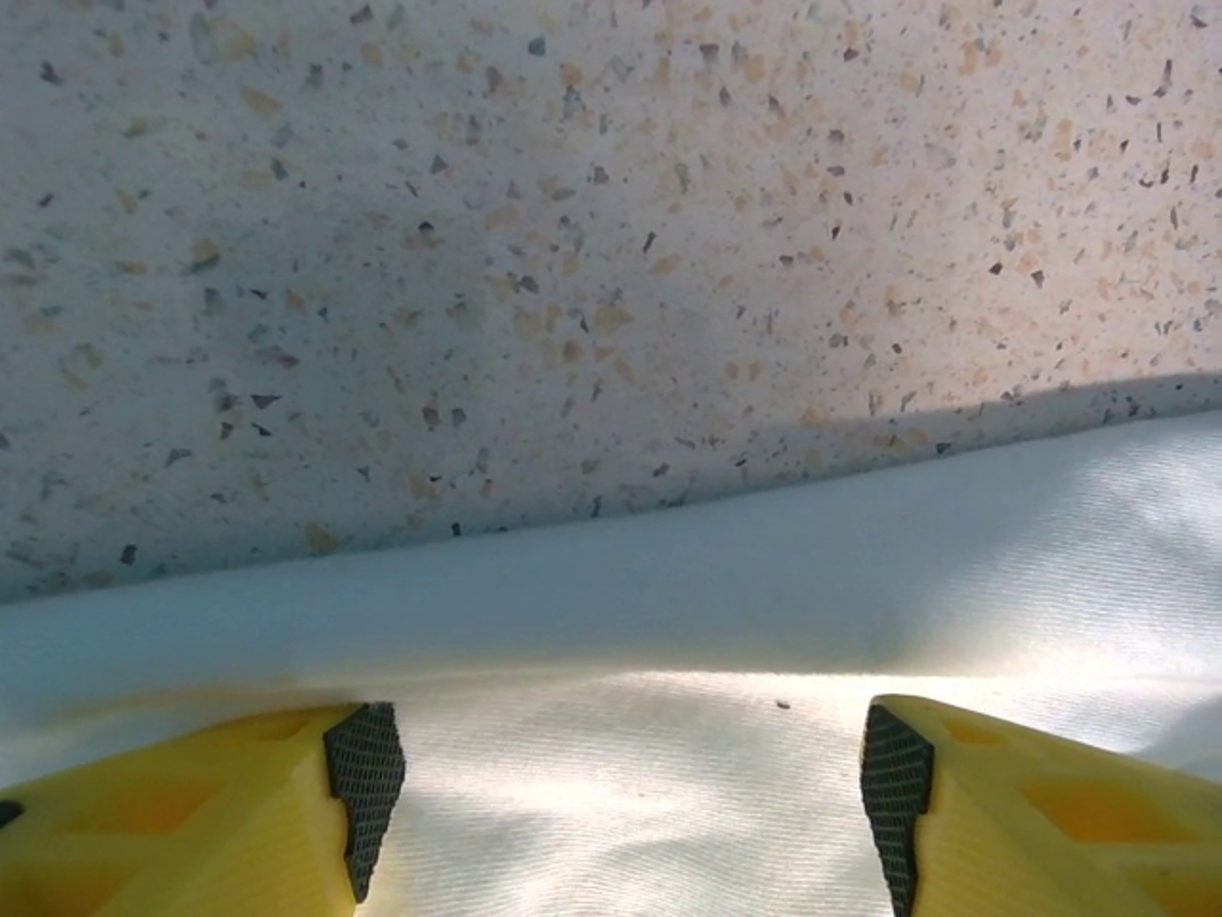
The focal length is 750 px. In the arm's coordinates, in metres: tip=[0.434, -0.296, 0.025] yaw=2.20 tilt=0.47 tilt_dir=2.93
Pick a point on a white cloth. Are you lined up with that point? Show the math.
White cloth: pixel (764, 631)
Spot straight below the gripper: (603, 705)
Offset right in the image: about 0.021 m
Offset up in the image: about 0.010 m
Image right, in the arm's axes = (cos(yaw), sin(yaw)) = (cos(2.20), sin(2.20)) = (-0.589, 0.808)
Image up, in the arm's axes = (-sin(yaw), cos(yaw)) = (-0.808, -0.589)
Move = offset right * image right + offset up * image up = 0.021 * (-0.589, 0.808) + 0.010 * (-0.808, -0.589) = (-0.020, 0.011) m
Goal = tip + move = (0.434, -0.296) + (-0.020, 0.011) = (0.414, -0.285) m
Distance to move = sqrt((-0.020)^2 + 0.011^2) = 0.023 m
Lined up (within 0.02 m)? 0.023 >= 0.02, so no
